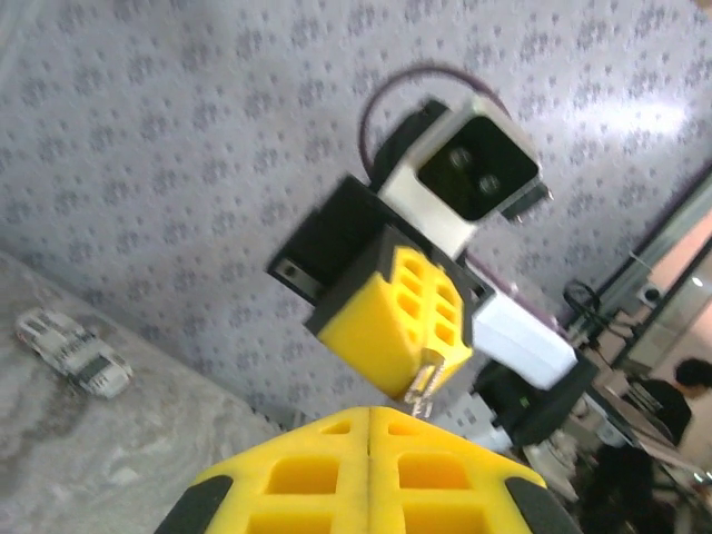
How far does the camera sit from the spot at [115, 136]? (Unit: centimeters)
69.9 cm
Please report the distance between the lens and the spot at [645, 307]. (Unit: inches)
29.4 in
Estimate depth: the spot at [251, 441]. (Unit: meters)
0.700 m
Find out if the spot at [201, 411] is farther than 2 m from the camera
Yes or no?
No
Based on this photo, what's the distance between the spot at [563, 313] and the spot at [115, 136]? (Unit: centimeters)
82.9 cm
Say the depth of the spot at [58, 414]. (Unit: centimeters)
52.7 cm
